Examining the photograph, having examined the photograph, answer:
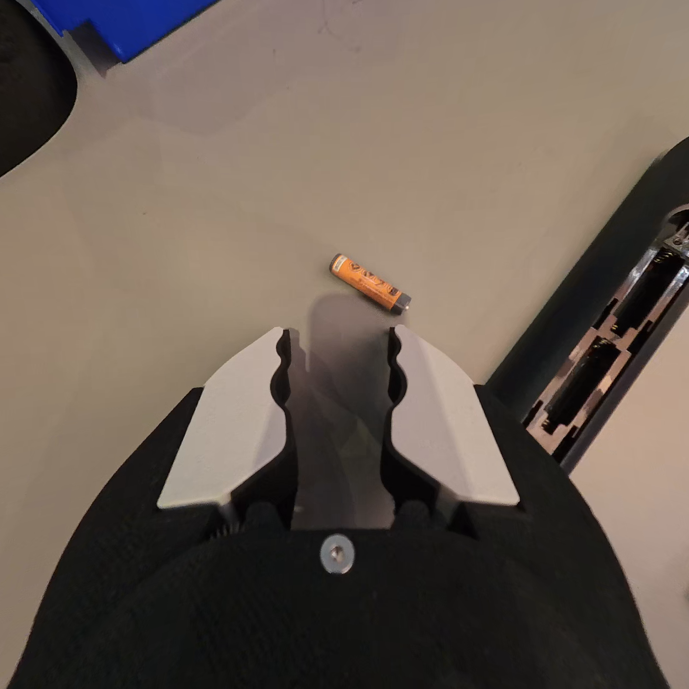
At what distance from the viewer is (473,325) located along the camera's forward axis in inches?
5.81

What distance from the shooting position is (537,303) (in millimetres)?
148

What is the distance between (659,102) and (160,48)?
0.293 metres

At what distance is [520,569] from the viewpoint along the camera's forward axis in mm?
48

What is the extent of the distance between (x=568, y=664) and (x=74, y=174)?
0.274 meters

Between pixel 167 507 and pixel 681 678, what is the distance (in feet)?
0.668

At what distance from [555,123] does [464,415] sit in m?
0.181

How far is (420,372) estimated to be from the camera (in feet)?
0.322

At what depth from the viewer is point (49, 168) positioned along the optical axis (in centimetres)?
17.8

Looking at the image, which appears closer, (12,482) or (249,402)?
(249,402)

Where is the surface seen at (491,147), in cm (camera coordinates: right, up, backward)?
(8.1, 10.8, -16.3)

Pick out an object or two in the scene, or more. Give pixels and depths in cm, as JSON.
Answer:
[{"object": "orange AAA battery", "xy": [369, 285], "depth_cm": 14.4}, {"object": "beige tabletop", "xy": [217, 184], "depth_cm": 16.9}, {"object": "black remote", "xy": [617, 326], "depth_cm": 12.8}]

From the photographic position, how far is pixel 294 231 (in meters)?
0.162

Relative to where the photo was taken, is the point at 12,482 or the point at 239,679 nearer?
the point at 239,679

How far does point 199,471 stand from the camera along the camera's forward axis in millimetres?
67

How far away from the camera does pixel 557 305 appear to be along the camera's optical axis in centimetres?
13.7

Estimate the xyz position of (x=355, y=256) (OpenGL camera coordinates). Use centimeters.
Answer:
(0.6, 4.6, -15.7)

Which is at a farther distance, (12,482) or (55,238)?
(55,238)
